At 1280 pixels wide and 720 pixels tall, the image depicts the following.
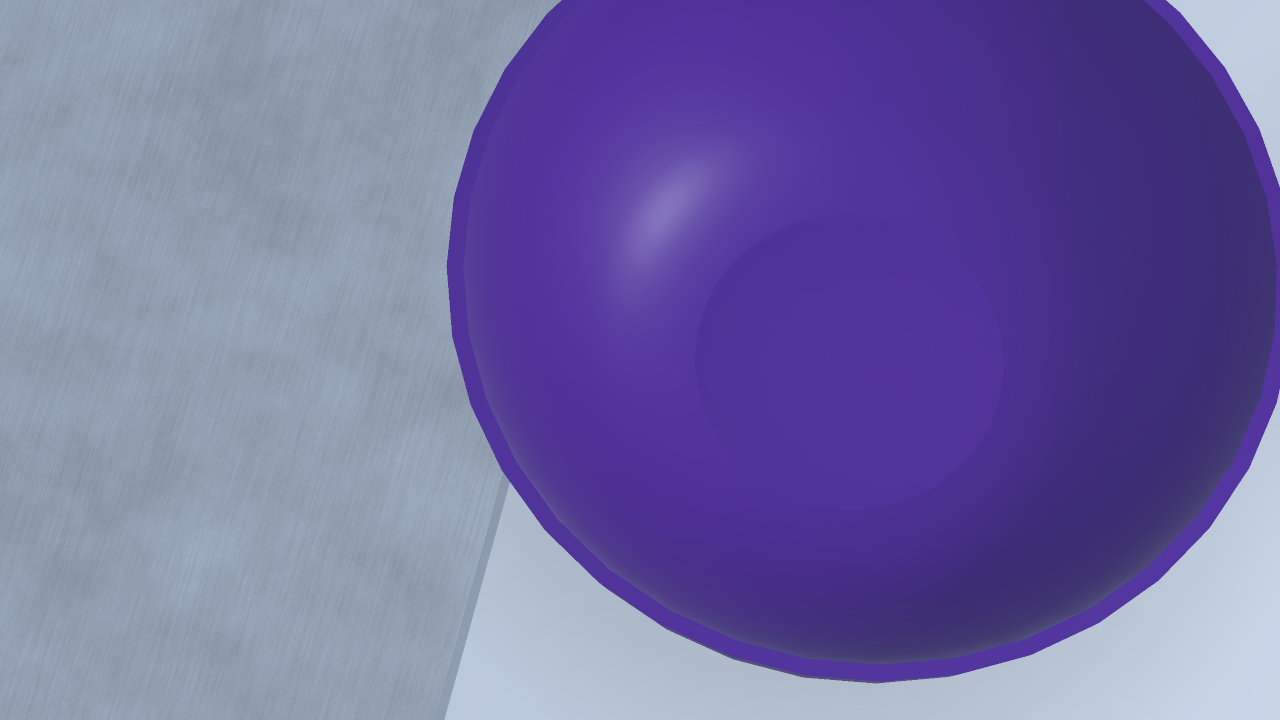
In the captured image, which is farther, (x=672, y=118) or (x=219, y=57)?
(x=219, y=57)

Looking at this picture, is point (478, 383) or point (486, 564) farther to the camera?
point (486, 564)

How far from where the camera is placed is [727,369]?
26.04 inches

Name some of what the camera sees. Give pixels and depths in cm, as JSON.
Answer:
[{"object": "bowl", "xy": [869, 314], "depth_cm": 66.5}]

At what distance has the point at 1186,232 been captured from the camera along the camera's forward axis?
64.0 centimetres

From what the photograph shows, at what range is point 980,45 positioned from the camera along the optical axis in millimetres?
656

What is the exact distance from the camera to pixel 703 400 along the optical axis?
0.660 metres

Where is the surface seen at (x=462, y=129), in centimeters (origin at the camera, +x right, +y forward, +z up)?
(-8.6, 162.9, 11.1)

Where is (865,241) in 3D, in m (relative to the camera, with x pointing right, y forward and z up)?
(0.045, 0.670, 0.023)

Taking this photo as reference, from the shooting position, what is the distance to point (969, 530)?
64.9 centimetres

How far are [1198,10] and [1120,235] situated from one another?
63 mm

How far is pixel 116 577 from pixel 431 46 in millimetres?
300

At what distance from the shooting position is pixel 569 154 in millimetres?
645

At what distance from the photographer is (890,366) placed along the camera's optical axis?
2.172 feet

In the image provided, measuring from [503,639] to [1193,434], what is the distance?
0.137 m

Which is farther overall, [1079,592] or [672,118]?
[672,118]

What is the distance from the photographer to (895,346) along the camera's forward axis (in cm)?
66.3

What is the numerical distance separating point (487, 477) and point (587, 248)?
3.049ft
